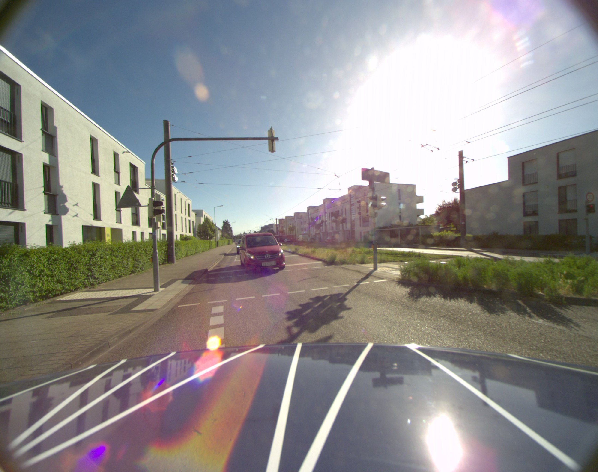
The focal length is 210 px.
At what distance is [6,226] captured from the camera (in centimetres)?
815

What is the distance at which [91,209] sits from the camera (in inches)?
494

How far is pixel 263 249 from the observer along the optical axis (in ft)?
33.6

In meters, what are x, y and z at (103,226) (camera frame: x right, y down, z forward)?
(-12.73, -0.74, 13.56)

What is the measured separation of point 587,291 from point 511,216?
2259cm

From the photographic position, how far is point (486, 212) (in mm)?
23152

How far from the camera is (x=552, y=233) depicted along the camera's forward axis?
18.4 m

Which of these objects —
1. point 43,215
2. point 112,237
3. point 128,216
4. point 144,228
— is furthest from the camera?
point 144,228

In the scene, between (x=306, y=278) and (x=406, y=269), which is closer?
(x=406, y=269)

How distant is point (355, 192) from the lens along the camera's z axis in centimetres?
4842

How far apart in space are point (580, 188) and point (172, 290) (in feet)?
95.6

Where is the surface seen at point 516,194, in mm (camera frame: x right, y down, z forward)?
(21274, -4334, 20612)

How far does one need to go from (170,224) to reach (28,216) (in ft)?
60.5

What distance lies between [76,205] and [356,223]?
44.5 meters

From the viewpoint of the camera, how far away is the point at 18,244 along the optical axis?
28.1ft

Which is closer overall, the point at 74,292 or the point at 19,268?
the point at 19,268

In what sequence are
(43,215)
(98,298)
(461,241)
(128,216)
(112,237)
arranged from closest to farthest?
(98,298) < (43,215) < (112,237) < (128,216) < (461,241)

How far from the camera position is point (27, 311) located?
5.34 meters

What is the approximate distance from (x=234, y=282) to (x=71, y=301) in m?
4.75

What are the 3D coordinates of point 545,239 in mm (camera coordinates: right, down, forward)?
(18633, 95, 15980)

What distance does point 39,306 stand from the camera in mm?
5696

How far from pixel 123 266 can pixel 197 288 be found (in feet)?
13.7
